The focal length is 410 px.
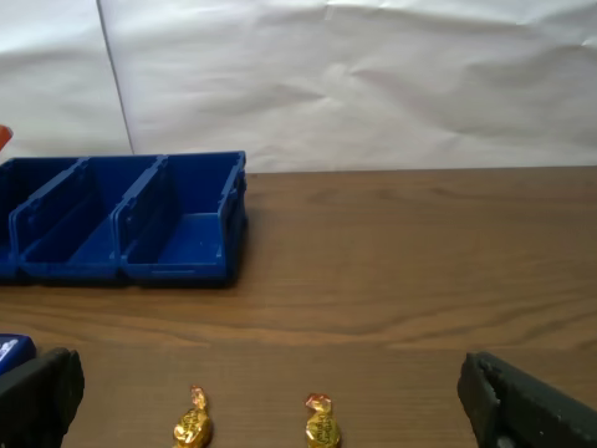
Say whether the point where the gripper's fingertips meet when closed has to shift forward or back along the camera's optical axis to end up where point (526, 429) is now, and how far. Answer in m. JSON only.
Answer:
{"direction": "back", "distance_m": 0.021}

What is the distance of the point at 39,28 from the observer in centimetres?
51.6

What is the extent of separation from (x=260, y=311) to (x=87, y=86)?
0.420 meters

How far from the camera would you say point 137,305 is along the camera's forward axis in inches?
14.44

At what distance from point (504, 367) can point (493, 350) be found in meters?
0.264

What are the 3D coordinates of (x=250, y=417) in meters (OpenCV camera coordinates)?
(-0.032, 0.130, 0.270)

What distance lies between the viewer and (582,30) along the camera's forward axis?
50.9cm

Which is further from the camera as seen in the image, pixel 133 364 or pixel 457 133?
pixel 457 133

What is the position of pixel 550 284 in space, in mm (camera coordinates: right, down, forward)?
(230, 55, 383)

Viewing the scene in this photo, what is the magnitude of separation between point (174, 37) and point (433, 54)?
329 millimetres

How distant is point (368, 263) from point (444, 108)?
269mm

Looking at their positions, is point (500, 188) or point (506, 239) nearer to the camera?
point (506, 239)

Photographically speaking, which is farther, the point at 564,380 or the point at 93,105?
the point at 93,105

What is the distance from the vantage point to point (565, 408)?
0.071m

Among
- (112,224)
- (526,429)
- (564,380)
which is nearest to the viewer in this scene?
(526,429)

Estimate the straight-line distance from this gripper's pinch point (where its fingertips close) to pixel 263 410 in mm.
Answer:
200

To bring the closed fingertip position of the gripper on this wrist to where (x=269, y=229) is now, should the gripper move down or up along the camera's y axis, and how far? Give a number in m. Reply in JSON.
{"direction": "up", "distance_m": 0.025}

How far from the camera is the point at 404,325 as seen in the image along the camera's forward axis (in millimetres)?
341

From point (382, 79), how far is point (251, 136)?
0.191 meters

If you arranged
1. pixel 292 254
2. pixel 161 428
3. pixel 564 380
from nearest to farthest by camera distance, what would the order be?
pixel 161 428 → pixel 564 380 → pixel 292 254

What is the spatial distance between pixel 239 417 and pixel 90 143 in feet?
1.620

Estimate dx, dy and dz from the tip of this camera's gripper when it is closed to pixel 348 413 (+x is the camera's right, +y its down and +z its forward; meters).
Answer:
(0.039, 0.095, 0.173)

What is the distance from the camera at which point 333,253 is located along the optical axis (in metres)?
0.435

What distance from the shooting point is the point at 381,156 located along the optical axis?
592mm

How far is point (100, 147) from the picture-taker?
0.596m

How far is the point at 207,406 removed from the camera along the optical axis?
0.908ft

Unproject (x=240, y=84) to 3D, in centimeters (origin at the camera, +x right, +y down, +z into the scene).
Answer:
(-7.8, -18.7, 54.2)
